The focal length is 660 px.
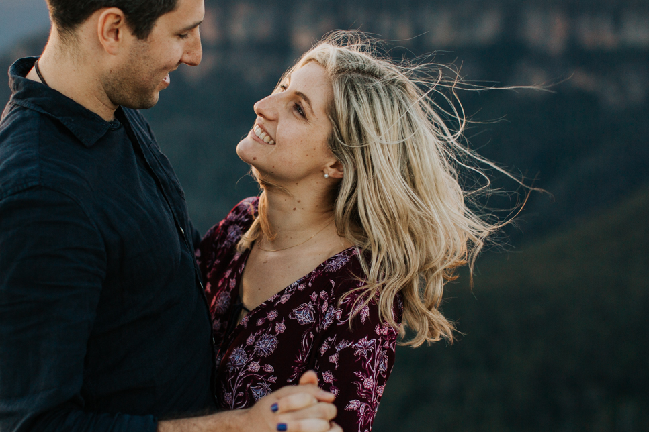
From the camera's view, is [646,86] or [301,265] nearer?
[301,265]

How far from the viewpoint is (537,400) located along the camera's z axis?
41.0m

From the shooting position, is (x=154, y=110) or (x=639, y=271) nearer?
(x=639, y=271)

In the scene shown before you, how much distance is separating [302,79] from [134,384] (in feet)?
4.45

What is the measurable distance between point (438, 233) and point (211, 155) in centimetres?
7524

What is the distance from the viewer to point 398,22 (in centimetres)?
6571

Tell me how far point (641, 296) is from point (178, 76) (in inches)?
2117

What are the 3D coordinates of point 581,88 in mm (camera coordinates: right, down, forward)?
(26362, -13127, 68243)

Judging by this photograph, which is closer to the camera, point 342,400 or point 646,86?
point 342,400

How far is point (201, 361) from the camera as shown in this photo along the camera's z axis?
2169 millimetres

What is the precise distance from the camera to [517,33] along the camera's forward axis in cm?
6588

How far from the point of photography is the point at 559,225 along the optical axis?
216 feet

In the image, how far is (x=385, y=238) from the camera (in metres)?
2.52

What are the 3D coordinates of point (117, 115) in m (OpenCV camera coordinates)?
(-0.67, -0.33, 2.14)

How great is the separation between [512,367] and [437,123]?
42061 millimetres

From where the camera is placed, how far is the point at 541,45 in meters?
65.4

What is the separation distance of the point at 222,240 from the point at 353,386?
1112 millimetres

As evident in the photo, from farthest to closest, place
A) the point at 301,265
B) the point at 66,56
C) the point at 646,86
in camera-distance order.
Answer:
the point at 646,86 > the point at 301,265 > the point at 66,56

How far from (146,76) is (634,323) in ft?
153

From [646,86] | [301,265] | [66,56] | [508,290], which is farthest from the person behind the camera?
[646,86]

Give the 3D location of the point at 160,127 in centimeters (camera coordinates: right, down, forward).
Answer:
(-1899, -1020, 7598)

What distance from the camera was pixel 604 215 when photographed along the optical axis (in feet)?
188

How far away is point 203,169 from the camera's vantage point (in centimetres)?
7537
